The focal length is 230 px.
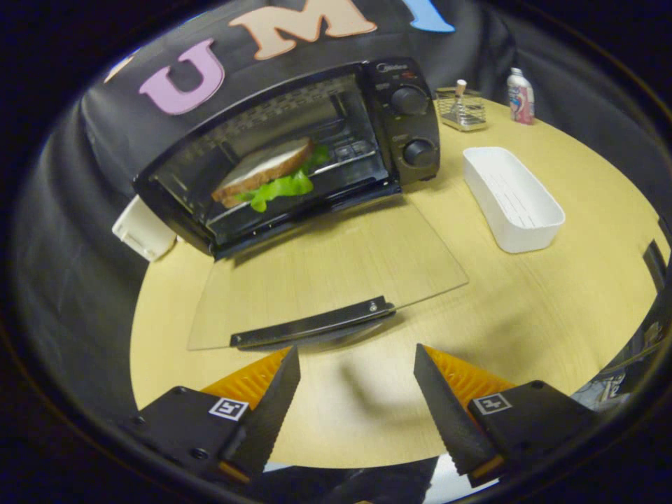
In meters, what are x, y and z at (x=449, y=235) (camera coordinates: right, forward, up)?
(0.115, 0.215, 0.020)

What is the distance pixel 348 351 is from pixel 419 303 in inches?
3.05

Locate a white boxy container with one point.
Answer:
(142, 231)

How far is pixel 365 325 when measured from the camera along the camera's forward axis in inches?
6.29

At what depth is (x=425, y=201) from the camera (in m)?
0.255

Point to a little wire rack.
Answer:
(460,110)

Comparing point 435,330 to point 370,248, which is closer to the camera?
point 435,330

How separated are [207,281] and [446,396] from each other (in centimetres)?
34.6

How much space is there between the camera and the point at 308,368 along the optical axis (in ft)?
0.587

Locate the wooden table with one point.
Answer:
[576,279]

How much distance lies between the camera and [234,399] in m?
0.073

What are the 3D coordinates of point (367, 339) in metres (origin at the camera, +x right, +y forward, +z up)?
(0.025, 0.179, -0.085)

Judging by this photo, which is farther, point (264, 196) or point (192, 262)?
point (192, 262)

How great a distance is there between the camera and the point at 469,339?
150mm

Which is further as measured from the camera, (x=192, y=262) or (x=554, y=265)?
(x=192, y=262)

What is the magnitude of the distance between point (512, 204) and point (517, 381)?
0.209 meters

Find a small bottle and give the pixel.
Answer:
[520, 96]

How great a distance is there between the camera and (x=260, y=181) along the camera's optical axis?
0.213 m

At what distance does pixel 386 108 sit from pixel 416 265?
17.5 cm

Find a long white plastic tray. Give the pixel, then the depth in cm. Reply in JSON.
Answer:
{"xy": [512, 197], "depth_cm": 20.0}

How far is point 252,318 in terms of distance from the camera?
9.26 inches

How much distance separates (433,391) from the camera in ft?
0.293
